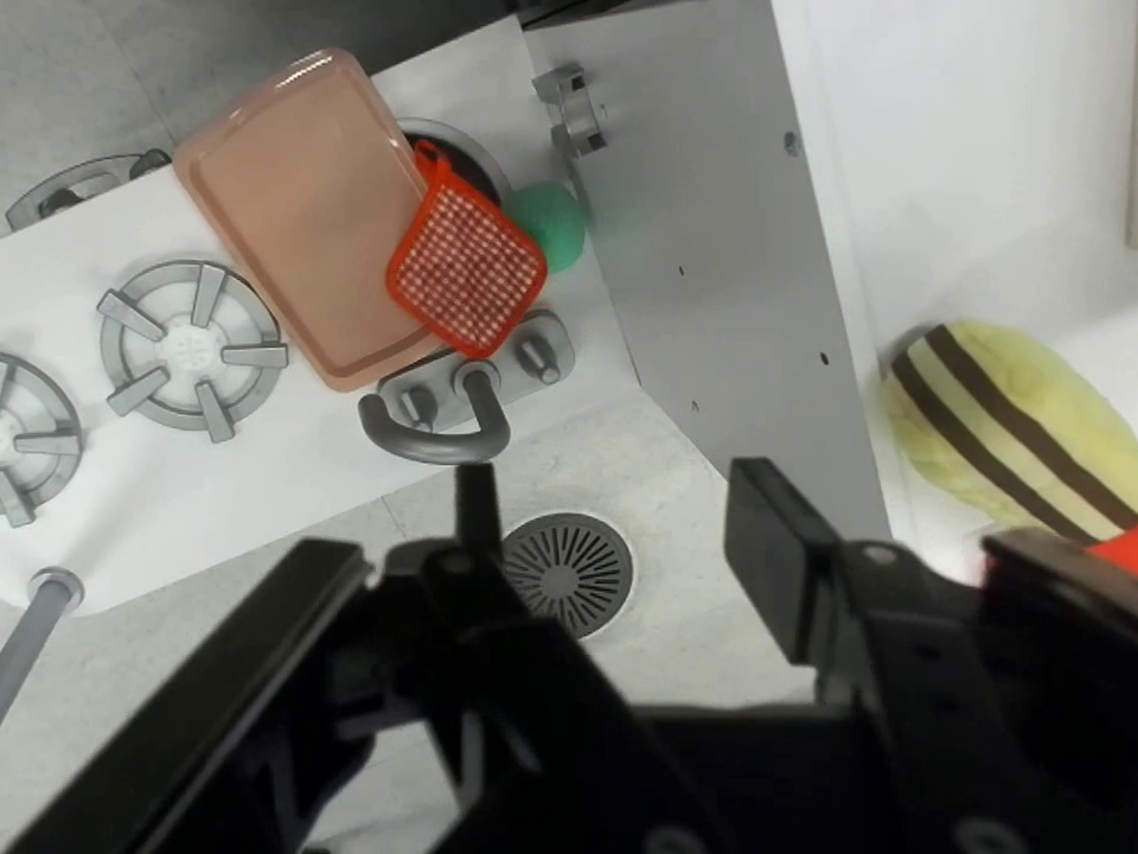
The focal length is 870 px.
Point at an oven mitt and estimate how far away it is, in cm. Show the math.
Location: (1010, 431)
Edges: (975, 507), (1069, 366)
Size in the image = √((1069 − 975)² + (507 − 366)²) = 169 px
Actual size ≈ 5.1 cm
Depth = focal length × actual size ÷ size in the image = 870 × 5.1 ÷ 169 = 26.3 cm
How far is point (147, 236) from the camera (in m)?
0.63
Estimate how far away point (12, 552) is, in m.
0.71
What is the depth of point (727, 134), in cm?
31.8
